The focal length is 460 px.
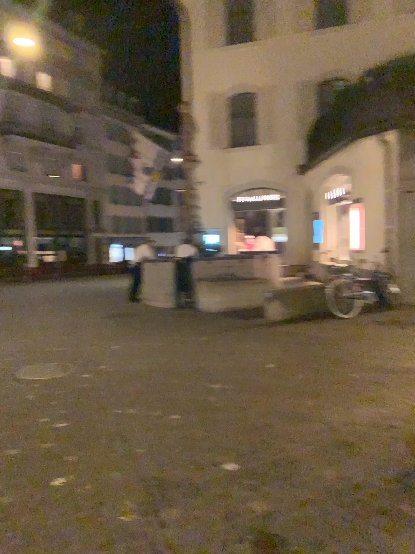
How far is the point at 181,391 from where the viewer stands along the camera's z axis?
463 cm

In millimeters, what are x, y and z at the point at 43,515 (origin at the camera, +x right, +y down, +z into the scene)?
(-951, 1419, 2674)

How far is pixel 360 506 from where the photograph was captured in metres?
2.58

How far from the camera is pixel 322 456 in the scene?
316 cm

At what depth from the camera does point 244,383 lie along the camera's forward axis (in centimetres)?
470

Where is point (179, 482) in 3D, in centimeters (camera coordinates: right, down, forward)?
(-18, 137, 297)

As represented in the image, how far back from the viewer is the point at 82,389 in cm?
488

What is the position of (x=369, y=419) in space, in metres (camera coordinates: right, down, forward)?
(1.30, 1.18, 3.66)

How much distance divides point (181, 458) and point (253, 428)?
2.24 feet

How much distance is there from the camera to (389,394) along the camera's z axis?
4.11 metres

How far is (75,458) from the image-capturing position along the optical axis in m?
3.35

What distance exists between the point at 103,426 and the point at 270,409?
4.73ft

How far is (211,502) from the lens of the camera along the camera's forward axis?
273 cm

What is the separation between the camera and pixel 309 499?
8.81 ft

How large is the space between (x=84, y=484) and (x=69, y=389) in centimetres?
203
